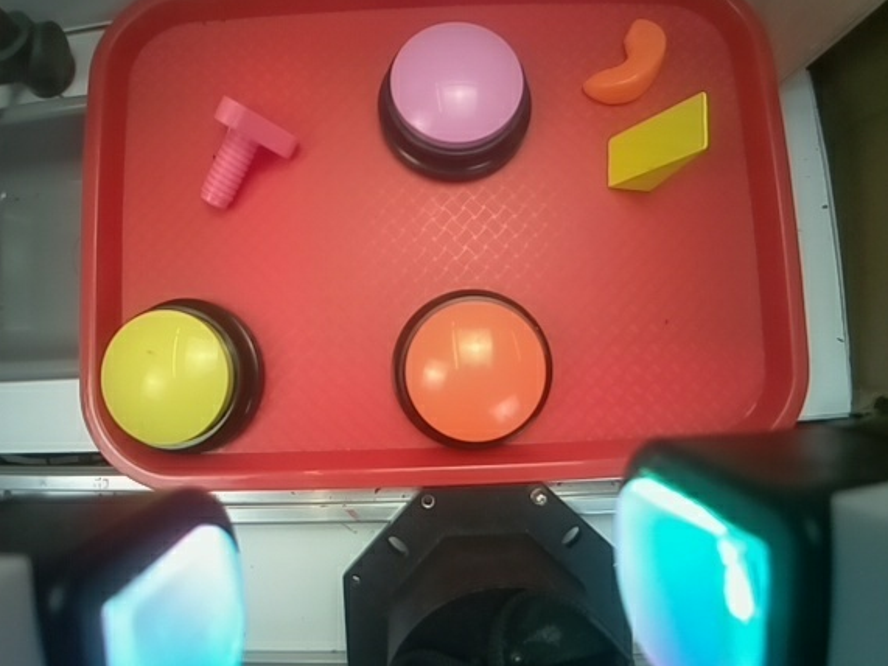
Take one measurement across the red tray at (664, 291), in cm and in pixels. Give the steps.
Real size ≈ 41.5 cm
Edge pixels: (84, 239), (792, 211)
Apparent size = √((792 - 84)² + (239 - 211)²) = 709 px
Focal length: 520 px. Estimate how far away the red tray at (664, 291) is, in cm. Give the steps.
Distance from the camera = focal length × real size / apparent size = 520 × 41.5 / 709 = 30.4 cm
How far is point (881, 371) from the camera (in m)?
0.286
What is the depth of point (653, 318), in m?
0.296
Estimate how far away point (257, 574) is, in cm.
29.5
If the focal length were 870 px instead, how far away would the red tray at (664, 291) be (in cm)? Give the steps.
Distance from the camera = focal length × real size / apparent size = 870 × 41.5 / 709 = 50.9 cm
